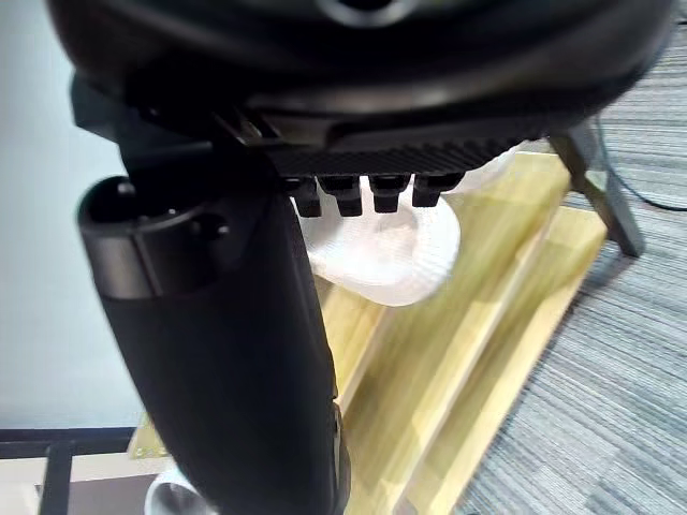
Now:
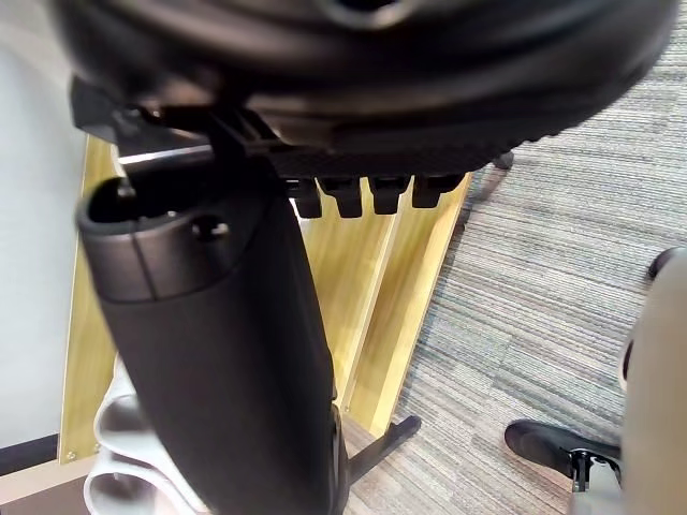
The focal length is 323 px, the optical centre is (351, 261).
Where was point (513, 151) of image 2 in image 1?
[644, 238]
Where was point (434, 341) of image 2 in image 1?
[517, 432]
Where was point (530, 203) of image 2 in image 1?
[662, 299]
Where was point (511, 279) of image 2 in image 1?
[628, 382]
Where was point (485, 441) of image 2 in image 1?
out of view
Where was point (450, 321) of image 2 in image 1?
[541, 413]
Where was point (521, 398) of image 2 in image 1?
out of view
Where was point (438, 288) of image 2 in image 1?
[533, 372]
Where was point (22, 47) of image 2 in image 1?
hidden
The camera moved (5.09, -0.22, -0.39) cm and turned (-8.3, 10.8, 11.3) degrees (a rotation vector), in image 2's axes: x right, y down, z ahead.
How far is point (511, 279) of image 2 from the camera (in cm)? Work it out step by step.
In image 1: (628, 382)
Lens distortion: small
With the camera's turn undone = (628, 382) rotated by (8.3, -10.8, -11.3) degrees = (541, 278)
Parallax in x = 541 - 511 = 30 px
Pixels from centre = 541 - 351 = 190 px
Depth = (focal length * move right - pixels from centre * move ahead) / parallax = (323 * 5.09 - 190 * (-0.39)) / 30 = (1644.07 - (-74.1)) / 30 = 1718.17 / 30 = 57.3 cm
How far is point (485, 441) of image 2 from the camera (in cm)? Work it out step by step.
In image 1: out of view, so can't triangulate
Depth ~ 58.2 cm
